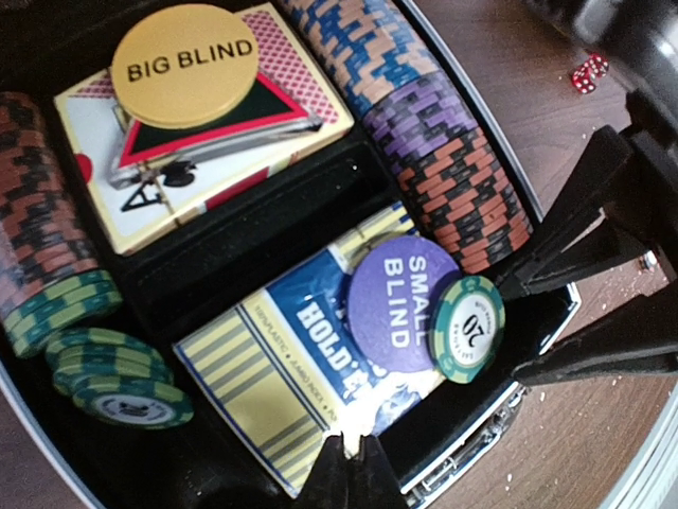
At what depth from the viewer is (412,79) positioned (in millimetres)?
110

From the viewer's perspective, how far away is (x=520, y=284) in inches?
5.22

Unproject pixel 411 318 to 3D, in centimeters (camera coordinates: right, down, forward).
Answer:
(2.1, 1.8, 11.7)

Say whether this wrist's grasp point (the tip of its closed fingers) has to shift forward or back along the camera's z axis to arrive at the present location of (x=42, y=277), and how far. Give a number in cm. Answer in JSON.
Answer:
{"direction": "back", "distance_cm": 2.3}

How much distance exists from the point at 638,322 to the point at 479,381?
0.207 ft

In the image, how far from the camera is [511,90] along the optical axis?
18.6cm

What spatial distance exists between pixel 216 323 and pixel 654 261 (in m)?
0.32

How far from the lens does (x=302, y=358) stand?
108mm

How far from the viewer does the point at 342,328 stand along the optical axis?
11.4cm

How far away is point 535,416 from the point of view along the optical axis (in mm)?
172

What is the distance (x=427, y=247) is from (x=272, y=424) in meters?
0.08

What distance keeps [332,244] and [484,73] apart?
0.15 meters

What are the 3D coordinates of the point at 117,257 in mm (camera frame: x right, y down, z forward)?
(-72, -2, 96)

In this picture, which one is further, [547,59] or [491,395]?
[547,59]

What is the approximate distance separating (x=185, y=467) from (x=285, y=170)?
0.12 meters

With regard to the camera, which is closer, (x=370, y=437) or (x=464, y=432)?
(x=370, y=437)

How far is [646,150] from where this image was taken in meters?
0.08

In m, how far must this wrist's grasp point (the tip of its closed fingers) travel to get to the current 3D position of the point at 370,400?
0.02

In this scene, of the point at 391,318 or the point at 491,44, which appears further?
the point at 491,44

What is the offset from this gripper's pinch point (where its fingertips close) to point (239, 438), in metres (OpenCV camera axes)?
(-0.036, 0.003, 0.009)

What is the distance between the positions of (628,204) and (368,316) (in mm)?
104

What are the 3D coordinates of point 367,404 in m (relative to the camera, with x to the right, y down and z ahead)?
(0.006, 0.047, 0.114)

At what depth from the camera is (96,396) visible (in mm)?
80

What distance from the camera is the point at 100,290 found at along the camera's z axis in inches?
3.30

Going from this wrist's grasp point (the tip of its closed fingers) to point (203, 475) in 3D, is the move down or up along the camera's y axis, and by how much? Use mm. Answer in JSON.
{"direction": "down", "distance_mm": 27}
